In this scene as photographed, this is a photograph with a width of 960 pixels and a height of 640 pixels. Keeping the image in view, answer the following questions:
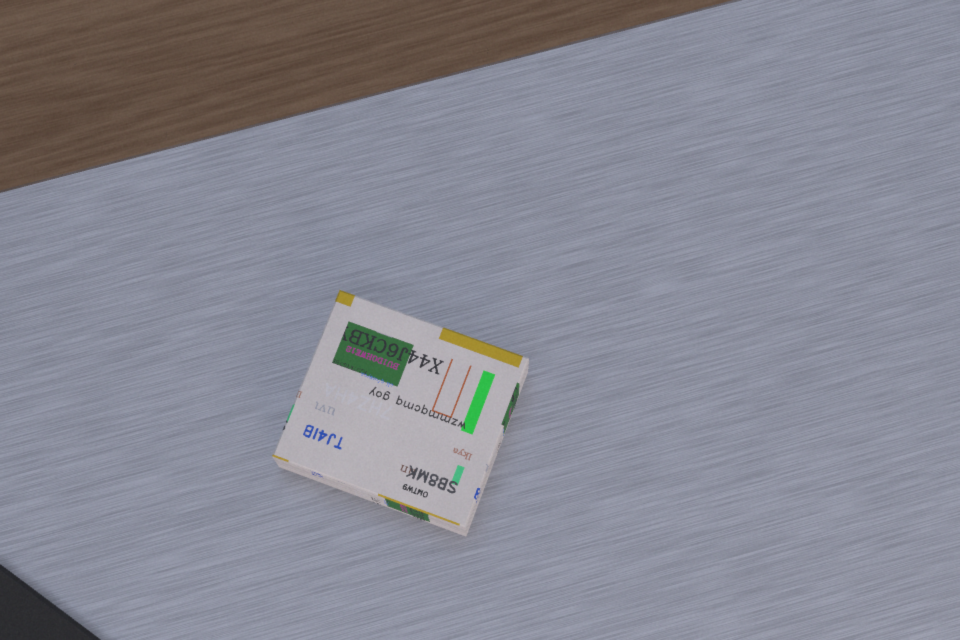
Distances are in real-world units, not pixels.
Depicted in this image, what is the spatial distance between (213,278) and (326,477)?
10.9cm

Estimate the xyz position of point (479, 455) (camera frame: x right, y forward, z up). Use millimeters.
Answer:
(0, 742, -55)

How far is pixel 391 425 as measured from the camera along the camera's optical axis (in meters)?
0.745

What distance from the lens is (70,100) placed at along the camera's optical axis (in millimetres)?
1513

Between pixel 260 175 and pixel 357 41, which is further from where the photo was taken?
pixel 357 41

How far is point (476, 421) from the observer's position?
2.446 ft

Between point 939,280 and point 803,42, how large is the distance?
0.124m

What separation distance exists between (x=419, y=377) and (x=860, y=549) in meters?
0.199

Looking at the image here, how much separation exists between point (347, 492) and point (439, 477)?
0.048 metres

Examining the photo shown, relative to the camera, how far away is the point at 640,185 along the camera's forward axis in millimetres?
800

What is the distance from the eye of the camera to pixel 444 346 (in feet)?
2.472

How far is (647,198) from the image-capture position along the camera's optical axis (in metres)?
0.799

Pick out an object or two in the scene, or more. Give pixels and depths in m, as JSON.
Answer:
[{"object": "box", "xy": [401, 412], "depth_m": 0.747}]

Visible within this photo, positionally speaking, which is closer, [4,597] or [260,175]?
[4,597]

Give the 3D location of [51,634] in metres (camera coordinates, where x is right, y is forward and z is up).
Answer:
(-0.176, 0.745, -0.129)

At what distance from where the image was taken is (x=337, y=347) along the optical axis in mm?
754

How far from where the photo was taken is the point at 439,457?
0.742 meters

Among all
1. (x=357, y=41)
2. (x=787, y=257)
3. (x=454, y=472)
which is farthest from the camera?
(x=357, y=41)
